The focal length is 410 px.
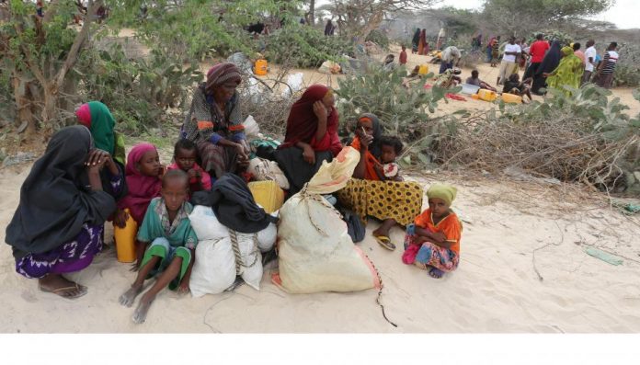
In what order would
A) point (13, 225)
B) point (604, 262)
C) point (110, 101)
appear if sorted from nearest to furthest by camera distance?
point (13, 225), point (604, 262), point (110, 101)

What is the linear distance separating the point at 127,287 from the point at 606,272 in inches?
134

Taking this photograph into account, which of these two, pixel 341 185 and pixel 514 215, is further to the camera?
pixel 514 215

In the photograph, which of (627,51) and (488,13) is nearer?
(627,51)

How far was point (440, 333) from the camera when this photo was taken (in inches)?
93.1

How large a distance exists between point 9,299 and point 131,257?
2.11 ft

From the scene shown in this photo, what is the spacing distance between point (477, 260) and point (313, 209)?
1.43 metres

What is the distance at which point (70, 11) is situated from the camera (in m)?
3.81

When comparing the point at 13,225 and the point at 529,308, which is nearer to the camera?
the point at 13,225

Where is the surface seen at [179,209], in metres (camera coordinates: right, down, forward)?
(-0.86, 0.16, 2.54)

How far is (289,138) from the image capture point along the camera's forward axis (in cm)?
349

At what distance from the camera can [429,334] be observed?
2.31m

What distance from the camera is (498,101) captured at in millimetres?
5957

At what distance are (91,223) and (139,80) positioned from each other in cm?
340

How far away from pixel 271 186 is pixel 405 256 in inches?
42.6

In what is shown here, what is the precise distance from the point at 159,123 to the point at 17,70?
163 centimetres

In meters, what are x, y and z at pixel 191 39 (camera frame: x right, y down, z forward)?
(-1.35, -1.50, 4.35)

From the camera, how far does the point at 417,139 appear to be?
5.45 metres

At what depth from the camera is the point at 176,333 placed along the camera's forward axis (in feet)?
7.18

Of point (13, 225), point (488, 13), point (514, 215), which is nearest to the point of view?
point (13, 225)

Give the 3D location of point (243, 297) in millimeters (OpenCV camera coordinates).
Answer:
(-458, 685, 2469)

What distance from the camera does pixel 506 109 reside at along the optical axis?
6.06m

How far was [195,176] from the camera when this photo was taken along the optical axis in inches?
111
